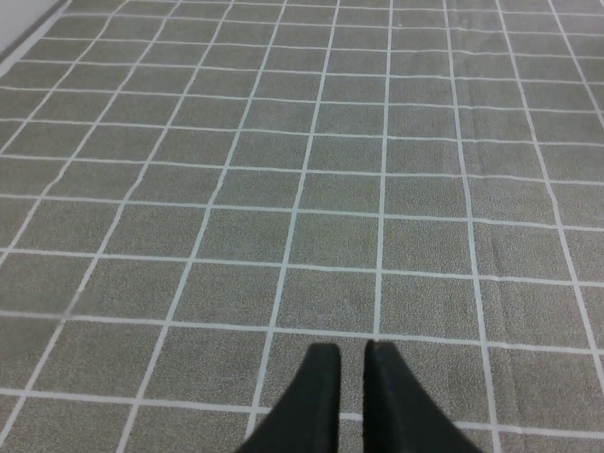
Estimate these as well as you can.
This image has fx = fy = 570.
dist the surface at <214, 190> to the surface at <138, 189>: 1.8 inches
3D dist the surface at <69, 184> to the surface at <555, 104>: 12.8 inches
depth at the surface at <147, 357>: 10.1 inches
viewer distance to the surface at <138, 189>: 13.5 inches
deeper object, the surface at <214, 190> vs the surface at <564, 106>: the surface at <564, 106>
sensor-to-surface at <555, 104> distance: 15.5 inches
the surface at <147, 357> to the surface at <530, 222> dist: 8.3 inches
